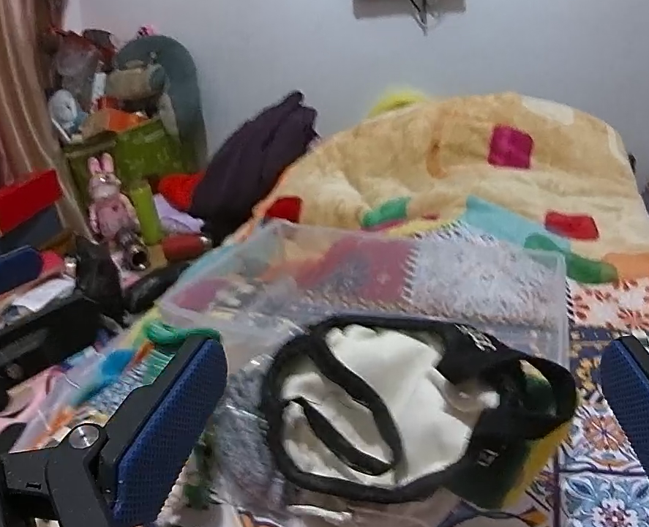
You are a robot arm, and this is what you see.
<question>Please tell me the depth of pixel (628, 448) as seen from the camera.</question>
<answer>Approximately 22.3 centimeters.</answer>
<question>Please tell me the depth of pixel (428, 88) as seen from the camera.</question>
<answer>Approximately 159.3 centimeters.</answer>
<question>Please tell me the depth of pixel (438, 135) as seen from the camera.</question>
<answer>Approximately 84.6 centimeters.</answer>
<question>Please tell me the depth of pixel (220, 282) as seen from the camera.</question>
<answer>Approximately 35.3 centimeters.</answer>
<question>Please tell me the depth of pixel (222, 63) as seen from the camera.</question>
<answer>Approximately 181.6 centimeters.</answer>
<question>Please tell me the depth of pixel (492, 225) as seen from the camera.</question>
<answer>Approximately 57.0 centimeters.</answer>
